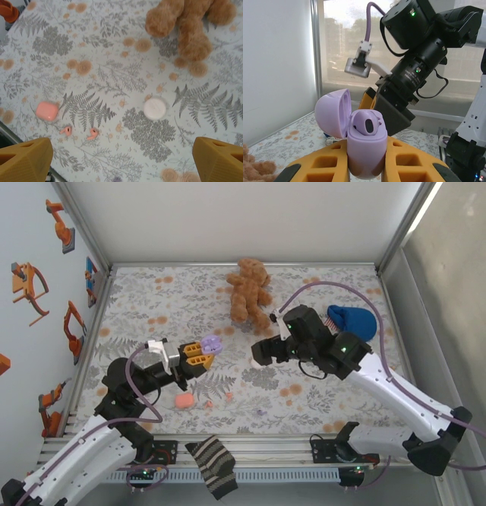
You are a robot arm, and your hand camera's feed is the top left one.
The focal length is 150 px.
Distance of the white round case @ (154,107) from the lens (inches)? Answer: It's about 12.7 in away.
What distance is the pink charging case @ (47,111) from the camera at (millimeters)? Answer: Roughly 386 mm.
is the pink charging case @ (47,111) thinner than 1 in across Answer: no
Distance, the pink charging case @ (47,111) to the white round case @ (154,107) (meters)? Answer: ~0.272 m
